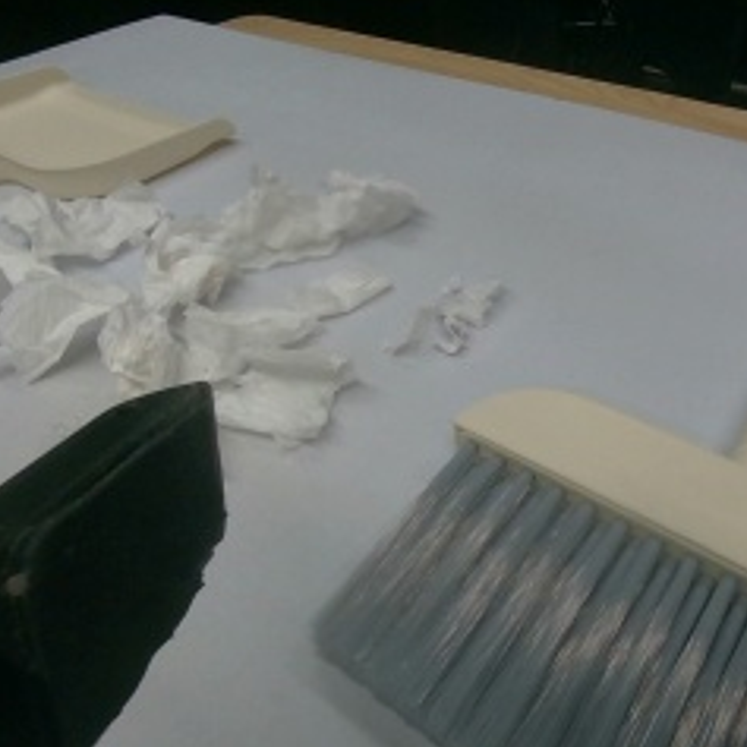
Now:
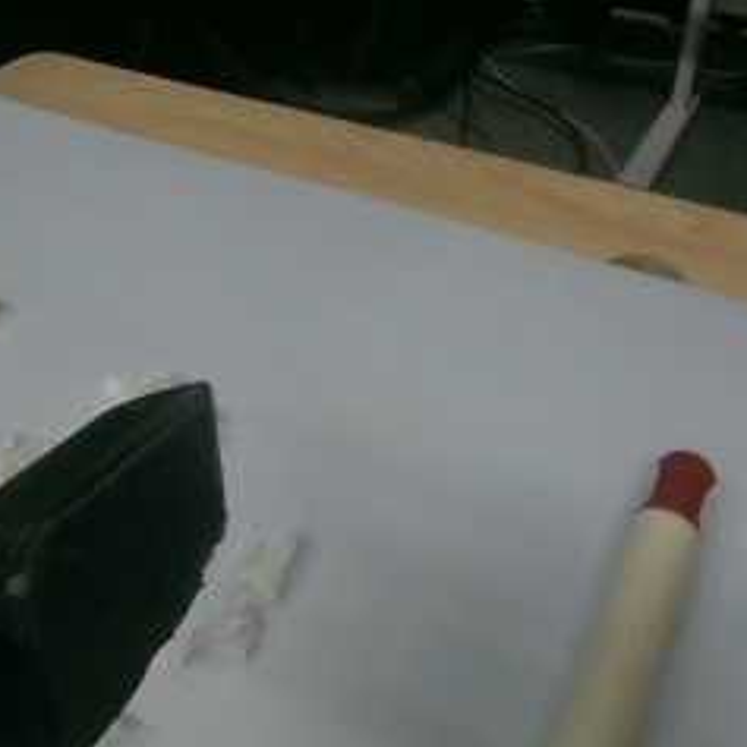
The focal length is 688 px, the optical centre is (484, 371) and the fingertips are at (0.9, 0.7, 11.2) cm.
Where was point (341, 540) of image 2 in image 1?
[537, 291]
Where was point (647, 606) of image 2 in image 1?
out of view
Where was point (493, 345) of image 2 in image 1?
[670, 187]
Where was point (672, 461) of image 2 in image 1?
out of view
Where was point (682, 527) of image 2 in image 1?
out of view
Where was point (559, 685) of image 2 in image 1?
out of view
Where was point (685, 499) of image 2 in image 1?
out of view
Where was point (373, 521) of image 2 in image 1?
[565, 282]
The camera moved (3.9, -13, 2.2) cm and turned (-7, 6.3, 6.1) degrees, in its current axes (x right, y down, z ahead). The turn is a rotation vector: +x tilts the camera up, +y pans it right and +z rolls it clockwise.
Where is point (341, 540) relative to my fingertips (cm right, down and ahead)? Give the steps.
Match in image 1: (537, 291)
Lens distortion: small
Corrected for the turn = (537, 291) rotated by (7, -6.3, -6.1) degrees = (448, 203)
Disparity in y = 203 − 540 = -337 px
Pixels from centre = 203 − 371 = -168 px
Depth = (focal length × move down − pixels from centre × move ahead) / disparity = (688 × (-13) − (-168) × 2.2) / (-337) = (-8944 − (-369.6)) / (-337) = -8574.4 / (-337) = 25.4 cm
Right of the camera = (x − centre x) × depth / focal length = (341 − 484) × 25.4 / 688 = -5.3 cm
Down from the camera = (y − centre y) × depth / focal length = (540 − 371) × 25.4 / 688 = 6.2 cm
From the fingertips = (right, down, depth) − fingertips = (-5.3, 6.2, 25.4) − (0.9, 0.7, 11.2) = (-6.2, 5.5, 14.2) cm
Between the fingers? no
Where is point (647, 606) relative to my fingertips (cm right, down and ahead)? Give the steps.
Match in image 1: out of view, so can't triangulate
Depth ≈ 22.0 cm
Right of the camera = (x − centre x) × depth / focal length = (647 − 484) × 22.0 / 688 = 5.2 cm
Down from the camera = (y − centre y) × depth / focal length = (606 − 371) × 22.0 / 688 = 7.5 cm
From the fingertips = (right, down, depth) − fingertips = (5.2, 7.5, 22.0) − (0.9, 0.7, 11.2) = (4.3, 6.8, 10.8) cm
Between the fingers? no
